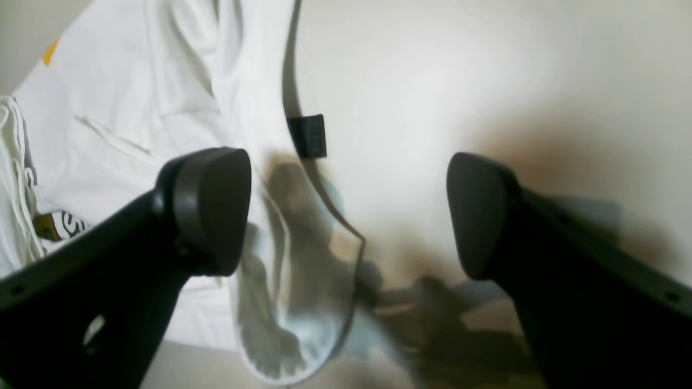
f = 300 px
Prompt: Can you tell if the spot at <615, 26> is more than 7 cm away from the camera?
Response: yes

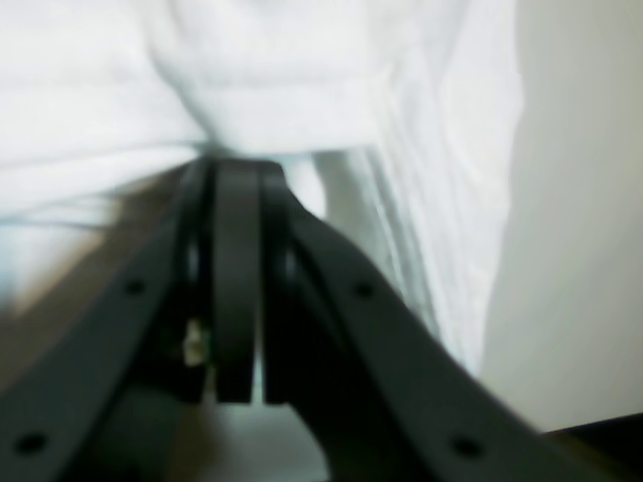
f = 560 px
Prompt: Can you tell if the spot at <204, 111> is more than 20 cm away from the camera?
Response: no

